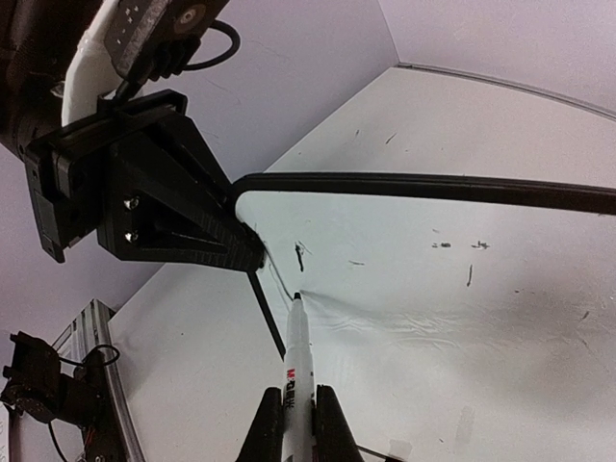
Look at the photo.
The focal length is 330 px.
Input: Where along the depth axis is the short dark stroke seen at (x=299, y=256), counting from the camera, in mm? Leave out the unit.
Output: 136
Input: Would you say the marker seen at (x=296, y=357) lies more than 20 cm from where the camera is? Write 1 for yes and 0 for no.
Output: 0
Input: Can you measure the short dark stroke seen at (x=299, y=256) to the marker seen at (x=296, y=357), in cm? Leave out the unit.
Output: 4.3
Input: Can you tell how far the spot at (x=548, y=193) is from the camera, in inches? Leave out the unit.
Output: 2.6
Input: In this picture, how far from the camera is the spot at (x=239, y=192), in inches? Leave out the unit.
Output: 5.3
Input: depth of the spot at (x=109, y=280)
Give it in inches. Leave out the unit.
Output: 19.7
